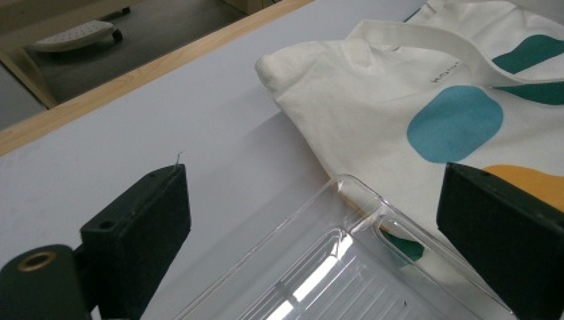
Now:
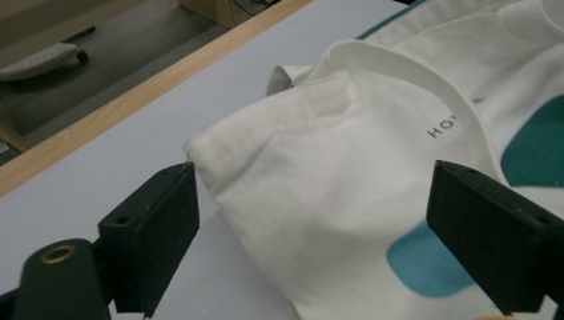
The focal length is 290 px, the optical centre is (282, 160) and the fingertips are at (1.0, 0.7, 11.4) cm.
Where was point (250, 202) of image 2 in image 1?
[305, 94]
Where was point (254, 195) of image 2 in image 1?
[309, 89]
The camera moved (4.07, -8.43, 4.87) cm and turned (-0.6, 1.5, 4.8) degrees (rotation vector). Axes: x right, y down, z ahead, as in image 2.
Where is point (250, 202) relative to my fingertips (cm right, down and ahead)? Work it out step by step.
Match in image 1: (305, 94)
Lens distortion: small
Without the rotation = (305, 94) rotated by (0.6, -1.5, -4.8) degrees = (292, 90)
Shift in y = 90 - 202 = -112 px
Pixels from centre = 90 - 160 = -70 px
Depth = (focal length * move down - pixels from centre * move ahead) / shift = (290 * (-8.43) - (-70) * 4.87) / (-112) = (-2444.7 - (-340.9)) / (-112) = -2103.8 / (-112) = 18.8 cm
Right of the camera = (x - centre x) * depth / focal length = (250 - 282) * 18.8 / 290 = -2.1 cm
Down from the camera = (y - centre y) * depth / focal length = (202 - 160) * 18.8 / 290 = 2.7 cm
From the fingertips = (right, down, depth) - fingertips = (-2.1, 2.7, 18.8) - (1.0, 0.7, 11.4) = (-3.1, 2.0, 7.4) cm
Would the fingertips close on that exact spot? no
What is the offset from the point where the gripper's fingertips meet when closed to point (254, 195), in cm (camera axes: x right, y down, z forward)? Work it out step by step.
Match in image 1: (309, 89)
Lens distortion: small
Without the rotation = (309, 89) rotated by (0.6, -1.5, -4.8) degrees = (295, 84)
Shift in y = 84 - 195 = -111 px
Pixels from centre = 84 - 160 = -76 px
Depth = (focal length * move down - pixels from centre * move ahead) / shift = (290 * (-8.43) - (-76) * 4.87) / (-111) = (-2444.7 - (-370.12)) / (-111) = -2074.58 / (-111) = 18.7 cm
Right of the camera = (x - centre x) * depth / focal length = (254 - 282) * 18.7 / 290 = -1.8 cm
Down from the camera = (y - centre y) * depth / focal length = (195 - 160) * 18.7 / 290 = 2.3 cm
From the fingertips = (right, down, depth) - fingertips = (-1.8, 2.3, 18.7) - (1.0, 0.7, 11.4) = (-2.8, 1.6, 7.3) cm
Would the fingertips close on that exact spot? no
